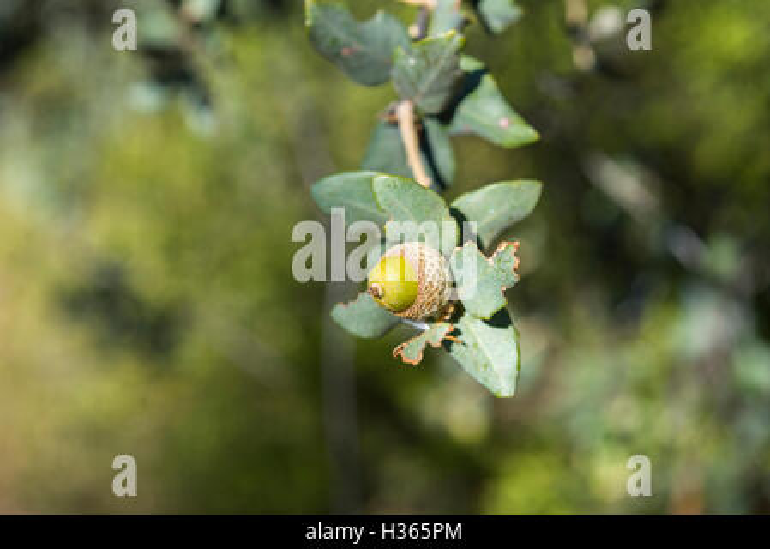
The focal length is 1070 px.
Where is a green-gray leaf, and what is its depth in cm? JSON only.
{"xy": [498, 206], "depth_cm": 23.8}
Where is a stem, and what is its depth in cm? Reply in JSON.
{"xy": [412, 141], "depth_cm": 24.9}
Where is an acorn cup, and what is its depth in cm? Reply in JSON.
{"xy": [412, 282], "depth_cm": 22.8}
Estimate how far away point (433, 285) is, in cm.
23.1
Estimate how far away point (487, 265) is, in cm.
22.9
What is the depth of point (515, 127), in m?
0.255
